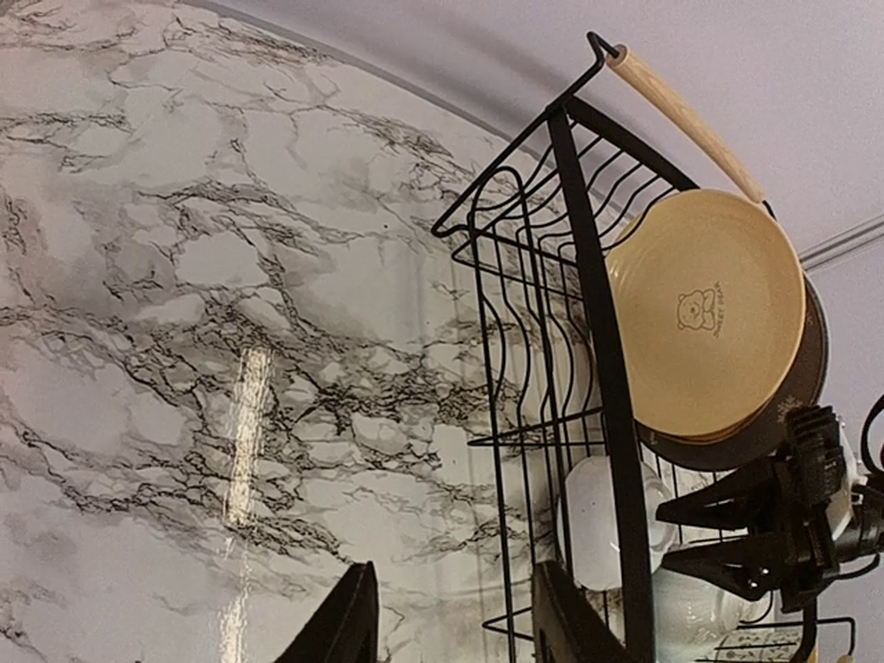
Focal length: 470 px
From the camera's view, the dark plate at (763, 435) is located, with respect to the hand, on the right.
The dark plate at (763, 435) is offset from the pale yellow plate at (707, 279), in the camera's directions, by 0.047 m to the right, 0.126 m down and 0.019 m back.
